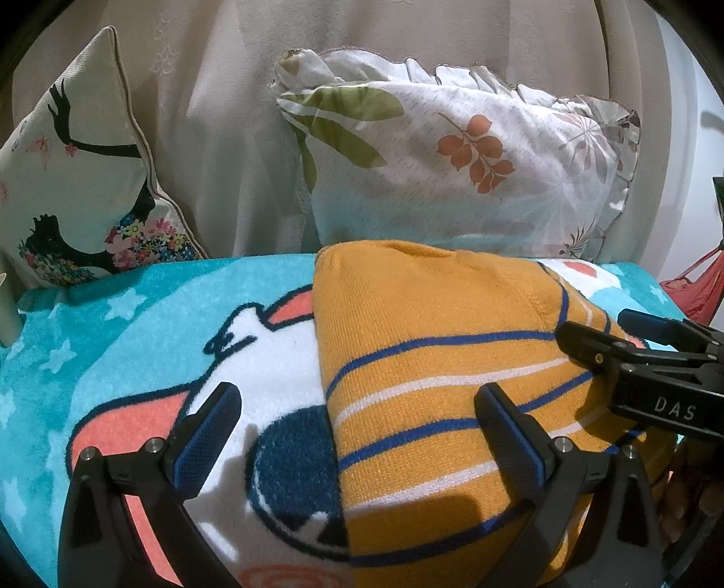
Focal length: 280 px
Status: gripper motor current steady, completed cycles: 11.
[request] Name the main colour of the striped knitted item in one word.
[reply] Mustard
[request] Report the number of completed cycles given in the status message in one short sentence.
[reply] The gripper has completed 11 cycles.
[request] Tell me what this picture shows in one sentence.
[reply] A gripper is next to a folded striped knit on a cartoon blanket, with two decorated pillows and a curtain behind it.
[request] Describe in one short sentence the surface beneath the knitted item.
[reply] It is on a soft blanket with a cartoon design.
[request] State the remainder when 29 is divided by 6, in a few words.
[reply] The remainder is five.
[request] farther from camera: the spot at pixel <200, 417> or the white leaf-print pillow at <453, 168>?
[reply] white leaf-print pillow at <453, 168>
